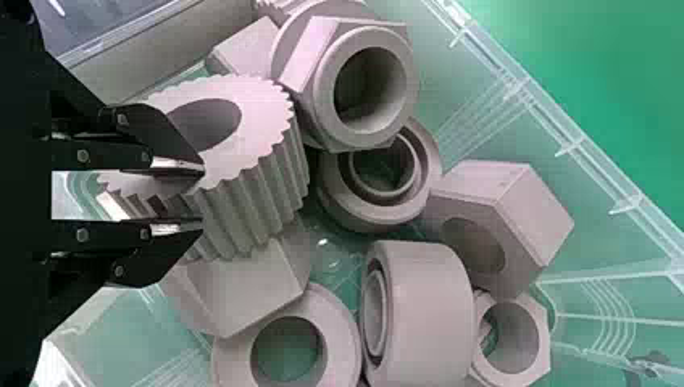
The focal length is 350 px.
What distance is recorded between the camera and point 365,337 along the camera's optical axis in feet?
0.792

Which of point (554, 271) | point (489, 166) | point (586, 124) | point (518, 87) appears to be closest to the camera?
point (518, 87)

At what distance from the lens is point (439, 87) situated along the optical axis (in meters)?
0.252

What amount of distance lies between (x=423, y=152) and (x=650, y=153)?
1.070ft

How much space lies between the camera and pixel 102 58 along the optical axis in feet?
0.715

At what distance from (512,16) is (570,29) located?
0.265ft

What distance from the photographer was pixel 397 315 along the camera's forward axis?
0.631 ft

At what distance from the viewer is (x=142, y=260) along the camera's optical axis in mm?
119

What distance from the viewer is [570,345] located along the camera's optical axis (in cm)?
27.0

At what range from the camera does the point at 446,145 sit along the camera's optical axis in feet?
0.931

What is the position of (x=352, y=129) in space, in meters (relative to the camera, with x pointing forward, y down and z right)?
(0.210, -0.040, 0.005)

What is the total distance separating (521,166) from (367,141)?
0.097 meters

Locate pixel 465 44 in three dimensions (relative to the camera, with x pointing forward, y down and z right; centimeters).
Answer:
(21.7, -9.5, 7.6)

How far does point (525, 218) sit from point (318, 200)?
164 mm

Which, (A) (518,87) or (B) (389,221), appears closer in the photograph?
(A) (518,87)

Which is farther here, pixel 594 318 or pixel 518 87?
pixel 594 318

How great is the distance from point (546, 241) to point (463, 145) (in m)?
0.097

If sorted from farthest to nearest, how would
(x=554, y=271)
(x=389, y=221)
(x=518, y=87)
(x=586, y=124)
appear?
(x=586, y=124), (x=554, y=271), (x=389, y=221), (x=518, y=87)

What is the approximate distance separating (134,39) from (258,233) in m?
0.154

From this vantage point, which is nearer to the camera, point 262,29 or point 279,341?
point 262,29

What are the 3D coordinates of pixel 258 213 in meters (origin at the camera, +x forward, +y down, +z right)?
(0.183, 0.009, -0.044)

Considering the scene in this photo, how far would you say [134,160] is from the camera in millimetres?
114

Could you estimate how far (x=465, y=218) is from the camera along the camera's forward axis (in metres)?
0.224
